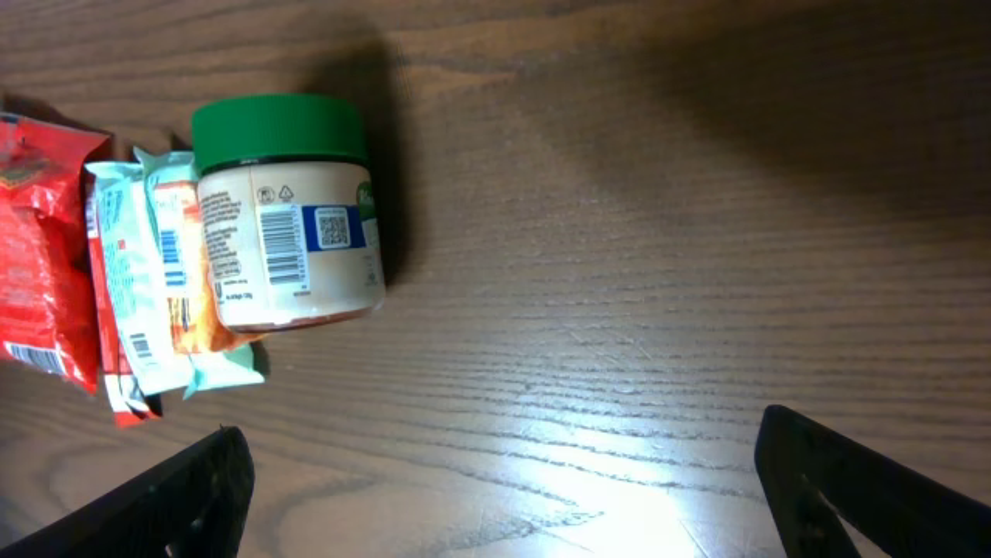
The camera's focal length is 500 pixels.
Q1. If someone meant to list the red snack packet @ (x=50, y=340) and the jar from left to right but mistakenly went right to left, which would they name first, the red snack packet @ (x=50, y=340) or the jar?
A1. The jar.

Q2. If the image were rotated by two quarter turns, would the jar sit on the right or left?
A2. Right.

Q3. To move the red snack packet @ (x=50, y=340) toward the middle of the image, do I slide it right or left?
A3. Right.

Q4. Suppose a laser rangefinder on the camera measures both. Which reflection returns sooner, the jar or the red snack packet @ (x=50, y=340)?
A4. The jar.

